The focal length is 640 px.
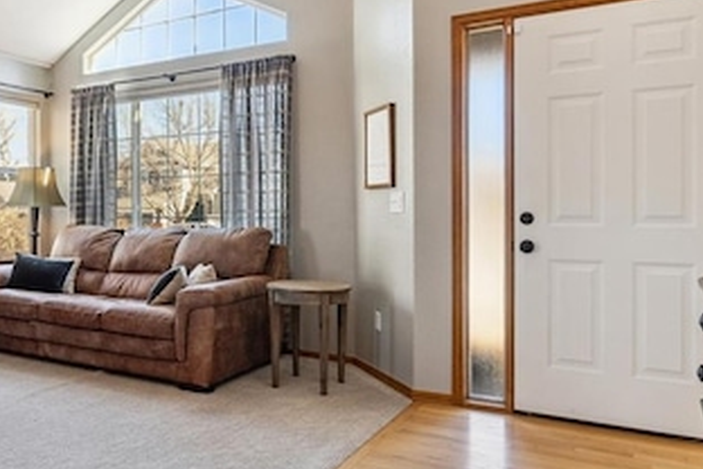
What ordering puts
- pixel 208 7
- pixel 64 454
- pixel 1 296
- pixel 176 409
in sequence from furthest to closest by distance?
pixel 208 7 → pixel 1 296 → pixel 176 409 → pixel 64 454

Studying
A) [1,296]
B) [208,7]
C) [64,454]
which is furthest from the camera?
[208,7]

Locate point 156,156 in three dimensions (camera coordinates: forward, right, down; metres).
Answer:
(5.39, -1.71, -0.68)

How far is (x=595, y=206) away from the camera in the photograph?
3.48 m

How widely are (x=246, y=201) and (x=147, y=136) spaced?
127cm

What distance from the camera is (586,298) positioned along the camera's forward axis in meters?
3.51

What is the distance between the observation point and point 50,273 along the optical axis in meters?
4.52

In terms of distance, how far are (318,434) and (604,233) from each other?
1.70 metres

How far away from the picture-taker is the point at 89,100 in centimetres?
550

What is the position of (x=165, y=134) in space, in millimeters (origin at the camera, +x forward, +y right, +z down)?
(5355, -1617, -869)

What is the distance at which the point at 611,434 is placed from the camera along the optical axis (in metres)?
3.40

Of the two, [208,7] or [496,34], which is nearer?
[496,34]

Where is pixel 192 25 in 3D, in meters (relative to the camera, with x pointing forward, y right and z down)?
(5.24, -1.35, -1.75)

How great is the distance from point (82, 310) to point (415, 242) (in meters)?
2.14

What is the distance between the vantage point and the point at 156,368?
12.3 ft

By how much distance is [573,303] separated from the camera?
11.6 feet

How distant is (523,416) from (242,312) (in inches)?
65.7

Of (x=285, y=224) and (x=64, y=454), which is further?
(x=285, y=224)

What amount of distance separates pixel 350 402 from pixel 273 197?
178 cm

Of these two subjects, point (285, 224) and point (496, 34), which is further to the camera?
point (285, 224)

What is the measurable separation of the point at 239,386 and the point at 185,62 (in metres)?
2.83

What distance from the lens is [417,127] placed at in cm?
370

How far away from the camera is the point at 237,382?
3.97 m
